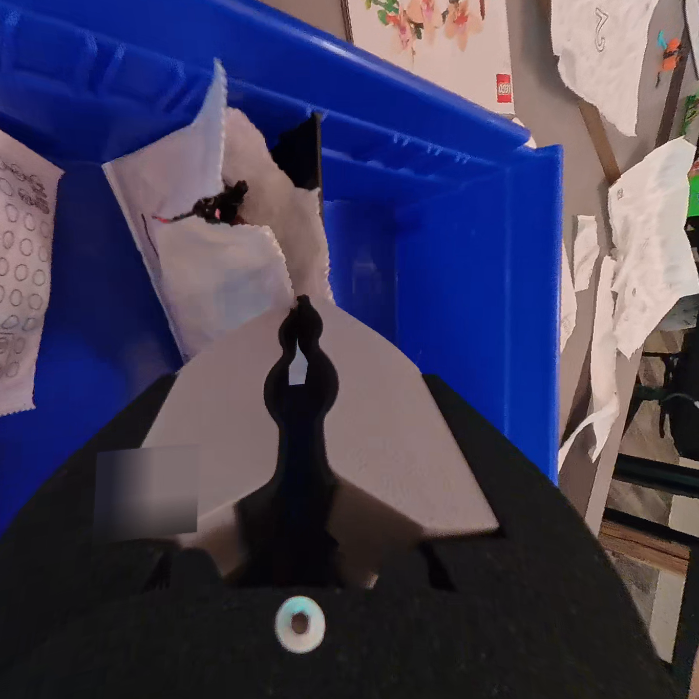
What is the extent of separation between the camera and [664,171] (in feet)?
2.020

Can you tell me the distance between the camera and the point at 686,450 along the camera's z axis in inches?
63.31

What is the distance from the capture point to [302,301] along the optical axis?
123 millimetres

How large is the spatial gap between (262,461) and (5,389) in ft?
0.406

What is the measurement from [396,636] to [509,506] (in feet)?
0.101

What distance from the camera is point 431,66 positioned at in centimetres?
30.7

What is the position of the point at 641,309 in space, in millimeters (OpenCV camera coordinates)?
(405, -57, 640)

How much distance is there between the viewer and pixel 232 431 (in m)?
0.078

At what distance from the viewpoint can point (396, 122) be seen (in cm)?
16.4

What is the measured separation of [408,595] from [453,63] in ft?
1.228

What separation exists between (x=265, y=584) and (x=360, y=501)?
15.3 cm

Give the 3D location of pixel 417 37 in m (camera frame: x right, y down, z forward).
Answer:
(0.044, -0.220, 0.293)

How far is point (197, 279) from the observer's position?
137 millimetres

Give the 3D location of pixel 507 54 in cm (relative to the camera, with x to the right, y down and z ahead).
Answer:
(13.2, -25.6, 37.1)

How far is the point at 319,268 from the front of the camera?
0.145 meters

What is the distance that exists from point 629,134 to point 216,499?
682 millimetres

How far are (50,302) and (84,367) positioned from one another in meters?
0.030

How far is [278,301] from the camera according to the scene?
0.426 ft
